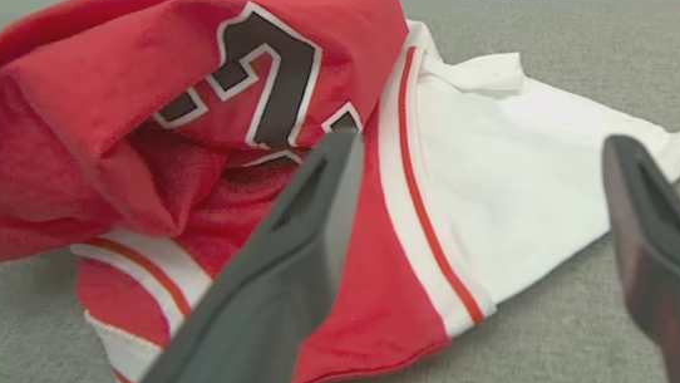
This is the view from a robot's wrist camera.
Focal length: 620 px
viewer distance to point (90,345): 9 inches
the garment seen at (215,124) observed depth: 9 inches
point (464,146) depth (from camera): 9 inches
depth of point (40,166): 8 inches
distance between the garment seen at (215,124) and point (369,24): 3 inches
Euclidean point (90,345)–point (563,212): 6 inches
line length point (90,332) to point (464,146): 6 inches
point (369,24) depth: 10 inches
